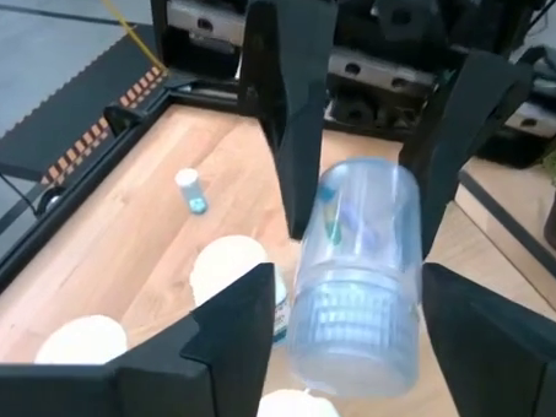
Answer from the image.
whether pixel (300, 353) is farther from the viewer than pixel (127, 283)
True or false?
False.
Find the real distance, not the image one, between pixel (374, 405) and pixel (528, 53). Answer in m.
0.207
For my depth test, please say which of pixel (187, 156) and pixel (374, 405) is the farther object.
pixel (187, 156)
I'd like to know which is nearer the camera: pixel (414, 296) or pixel (265, 23).
pixel (414, 296)
Let me know the depth of pixel (528, 53). Answer in m.
0.152
